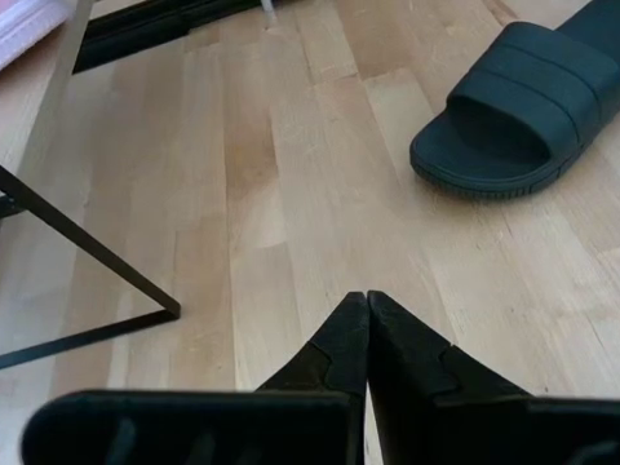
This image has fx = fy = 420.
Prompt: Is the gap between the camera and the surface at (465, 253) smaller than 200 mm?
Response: Nope.

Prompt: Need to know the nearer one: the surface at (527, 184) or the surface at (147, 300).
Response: The surface at (527, 184).

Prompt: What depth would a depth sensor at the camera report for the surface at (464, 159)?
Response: 283 mm.

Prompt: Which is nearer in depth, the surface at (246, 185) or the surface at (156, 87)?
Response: The surface at (246, 185).

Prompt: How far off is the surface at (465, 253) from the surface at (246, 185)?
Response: 189 mm.

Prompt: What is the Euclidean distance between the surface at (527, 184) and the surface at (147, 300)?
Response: 283 mm.

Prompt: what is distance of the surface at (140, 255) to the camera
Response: 349 mm.

